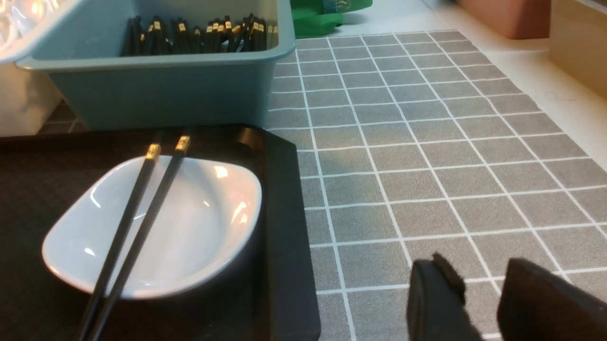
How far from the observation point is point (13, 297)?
26.8cm

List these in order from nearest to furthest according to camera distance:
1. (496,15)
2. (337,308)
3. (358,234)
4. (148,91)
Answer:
1. (337,308)
2. (358,234)
3. (148,91)
4. (496,15)

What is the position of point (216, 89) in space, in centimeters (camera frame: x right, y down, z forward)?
(-8.3, -7.7, 37.4)

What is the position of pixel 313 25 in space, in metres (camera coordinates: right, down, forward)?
(0.002, -0.216, 0.606)

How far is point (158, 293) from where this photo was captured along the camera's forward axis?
238 millimetres

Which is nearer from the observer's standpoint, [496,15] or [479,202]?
[479,202]

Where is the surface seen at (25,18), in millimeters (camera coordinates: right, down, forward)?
(-306, -171, 458)

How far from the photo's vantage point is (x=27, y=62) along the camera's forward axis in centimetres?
34.2

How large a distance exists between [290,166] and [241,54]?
4.08 inches

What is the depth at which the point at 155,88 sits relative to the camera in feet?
1.207

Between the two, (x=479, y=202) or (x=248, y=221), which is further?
(x=479, y=202)

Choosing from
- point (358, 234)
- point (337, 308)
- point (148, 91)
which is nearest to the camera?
point (337, 308)

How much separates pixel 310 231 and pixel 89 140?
0.748 feet

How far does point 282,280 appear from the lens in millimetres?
247

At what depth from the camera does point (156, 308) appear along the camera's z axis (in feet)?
0.866

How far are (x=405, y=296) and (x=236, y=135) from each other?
0.212 meters

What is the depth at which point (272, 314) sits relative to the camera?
231 millimetres

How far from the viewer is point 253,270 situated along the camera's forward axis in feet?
0.932

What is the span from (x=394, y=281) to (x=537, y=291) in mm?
196

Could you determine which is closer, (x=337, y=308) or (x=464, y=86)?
(x=337, y=308)

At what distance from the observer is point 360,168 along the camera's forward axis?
377 mm

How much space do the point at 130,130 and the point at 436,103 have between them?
314 millimetres

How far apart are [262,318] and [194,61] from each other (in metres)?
0.205
